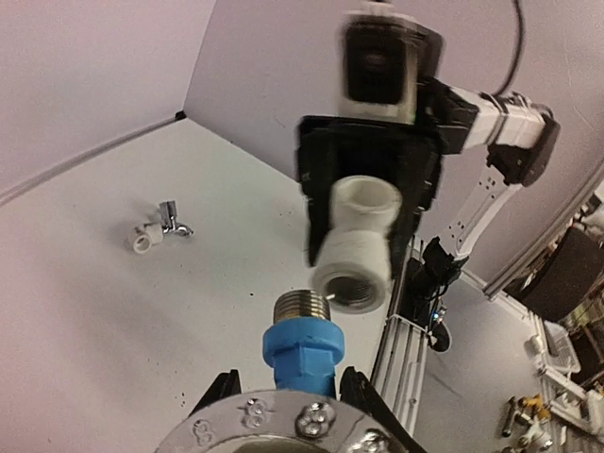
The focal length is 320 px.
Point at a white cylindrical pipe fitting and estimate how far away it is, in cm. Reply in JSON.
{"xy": [351, 274], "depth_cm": 14.0}
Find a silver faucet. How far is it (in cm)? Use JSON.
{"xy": [173, 226], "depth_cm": 53.0}
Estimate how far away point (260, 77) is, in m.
0.772
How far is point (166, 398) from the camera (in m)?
0.345
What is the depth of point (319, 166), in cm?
18.5
